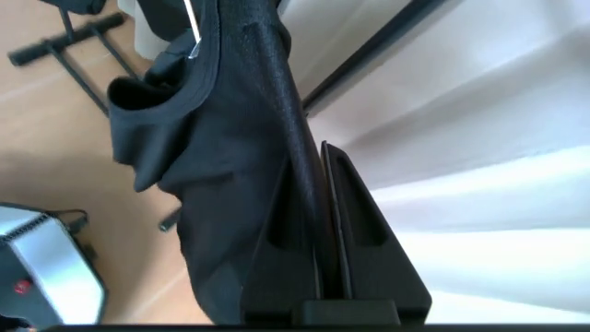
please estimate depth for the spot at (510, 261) ~22.5 inches
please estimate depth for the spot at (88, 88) ~40.8 inches
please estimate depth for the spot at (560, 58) ~13.9 inches
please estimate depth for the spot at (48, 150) ~37.4 inches
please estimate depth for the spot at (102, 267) ~37.5 inches
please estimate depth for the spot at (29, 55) ~38.5 inches
